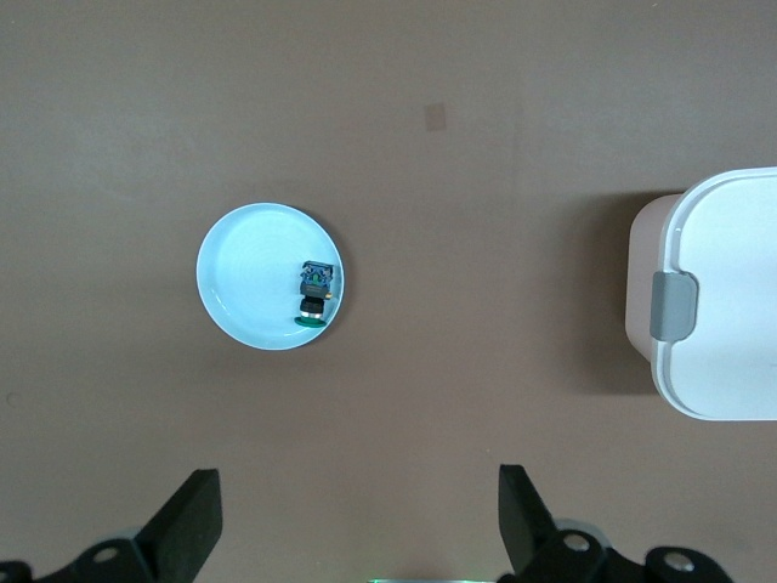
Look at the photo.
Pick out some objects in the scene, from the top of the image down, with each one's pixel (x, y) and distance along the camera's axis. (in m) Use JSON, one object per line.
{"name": "light blue plate", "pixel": [249, 264], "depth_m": 0.594}
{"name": "small toy figure", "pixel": [317, 277], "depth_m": 0.569}
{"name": "white plastic container", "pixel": [702, 294], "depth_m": 0.418}

